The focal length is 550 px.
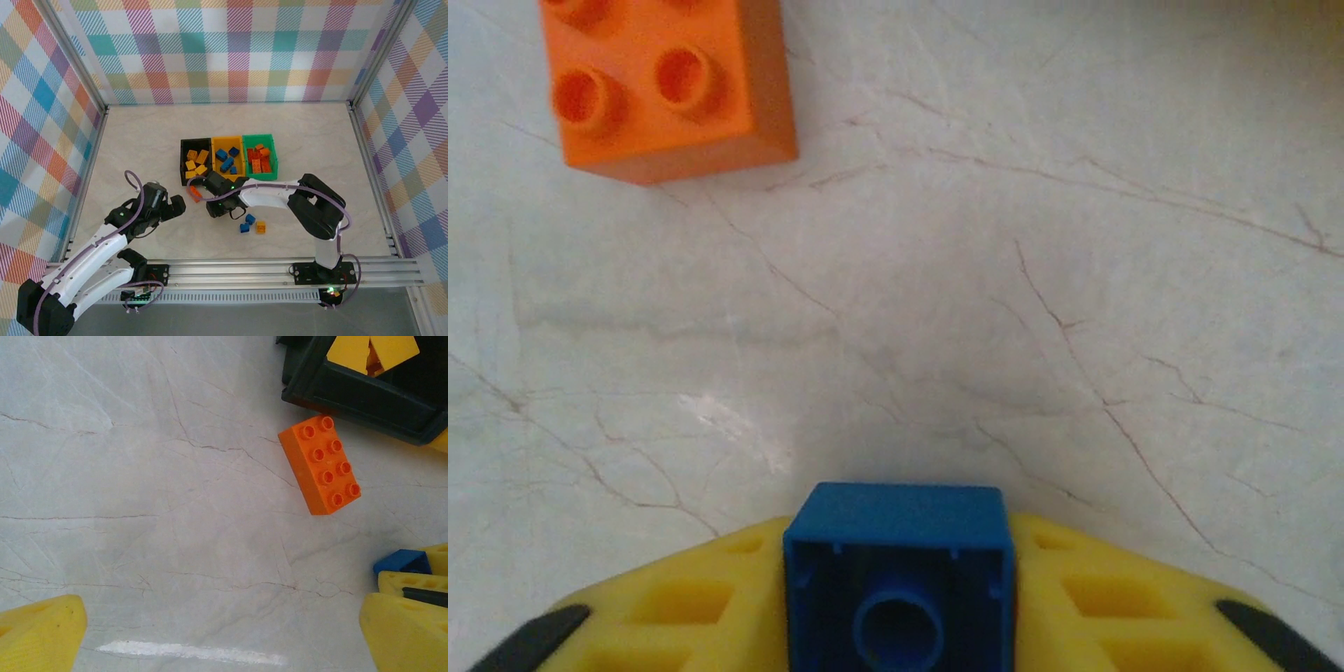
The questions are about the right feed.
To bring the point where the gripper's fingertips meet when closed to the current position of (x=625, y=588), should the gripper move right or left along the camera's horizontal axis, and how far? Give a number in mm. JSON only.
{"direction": "left", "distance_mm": 34}

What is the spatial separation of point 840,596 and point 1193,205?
0.08 m

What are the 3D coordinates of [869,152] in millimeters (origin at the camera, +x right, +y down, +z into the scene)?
(-4, -32, 93)

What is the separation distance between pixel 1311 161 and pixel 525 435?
5.87 inches

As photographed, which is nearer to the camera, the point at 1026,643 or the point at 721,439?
the point at 1026,643

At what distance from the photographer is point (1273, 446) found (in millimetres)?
87

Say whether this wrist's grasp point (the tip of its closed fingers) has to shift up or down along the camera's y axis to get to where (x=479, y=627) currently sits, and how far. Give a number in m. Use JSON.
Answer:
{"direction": "down", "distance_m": 0.029}

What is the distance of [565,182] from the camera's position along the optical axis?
0.343 ft

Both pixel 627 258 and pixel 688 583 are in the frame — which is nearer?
pixel 688 583

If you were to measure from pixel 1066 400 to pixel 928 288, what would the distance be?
30 millimetres

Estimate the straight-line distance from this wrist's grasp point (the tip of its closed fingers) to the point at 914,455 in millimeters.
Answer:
15

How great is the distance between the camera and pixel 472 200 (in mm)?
109

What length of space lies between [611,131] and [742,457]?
60 millimetres

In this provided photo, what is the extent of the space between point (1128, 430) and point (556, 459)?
0.11 metres

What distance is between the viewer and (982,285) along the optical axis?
93 millimetres

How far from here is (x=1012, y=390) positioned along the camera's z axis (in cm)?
9.4

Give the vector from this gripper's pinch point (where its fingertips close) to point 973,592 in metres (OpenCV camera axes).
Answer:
(0.011, 0.002, -0.013)

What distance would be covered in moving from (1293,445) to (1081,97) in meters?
0.07

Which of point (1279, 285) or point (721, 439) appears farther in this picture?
point (721, 439)

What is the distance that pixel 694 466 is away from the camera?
106mm

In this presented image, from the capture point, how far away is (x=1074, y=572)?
7.0cm

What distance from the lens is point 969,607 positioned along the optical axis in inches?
3.16

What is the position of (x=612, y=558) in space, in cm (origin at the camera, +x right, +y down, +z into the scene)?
(-5.7, 4.5, 11.2)

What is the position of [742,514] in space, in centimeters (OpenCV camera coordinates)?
(-2.8, 3.4, 10.5)

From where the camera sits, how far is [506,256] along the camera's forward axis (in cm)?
10.9
